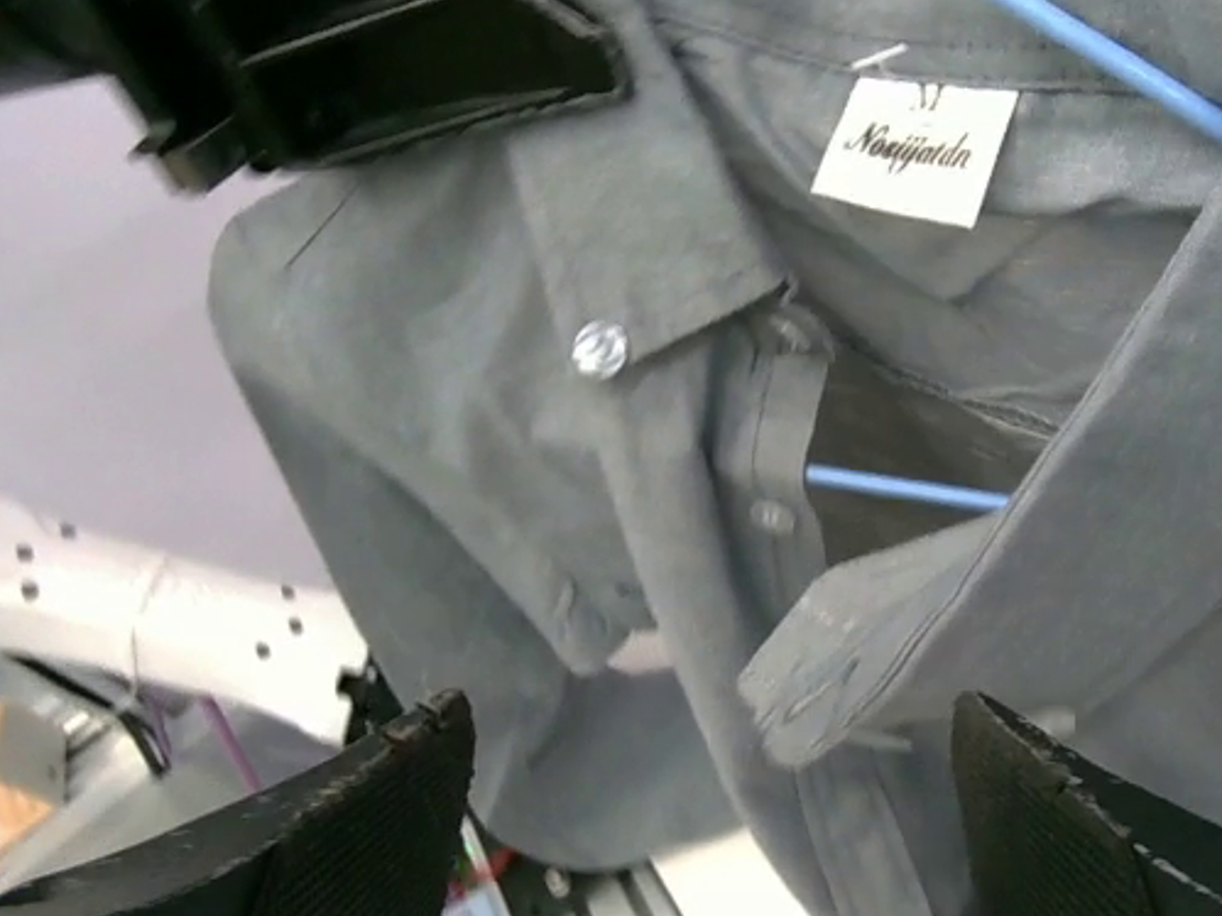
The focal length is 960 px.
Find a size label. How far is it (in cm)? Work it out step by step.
Pixel: (914, 145)
Endpoints: (896, 215), (929, 84)
Span in pixels = √((929 − 896)² + (215 − 84)²) = 135 px
Actual span ≈ 2.3 cm
Distance = focal length × actual span ÷ span in pixels = 960 × 2.3 ÷ 135 = 16.4 cm
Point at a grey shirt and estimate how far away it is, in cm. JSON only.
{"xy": [527, 353], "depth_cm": 24.5}
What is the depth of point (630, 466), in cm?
23.3
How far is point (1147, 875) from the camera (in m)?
0.082
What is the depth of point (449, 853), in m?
0.135
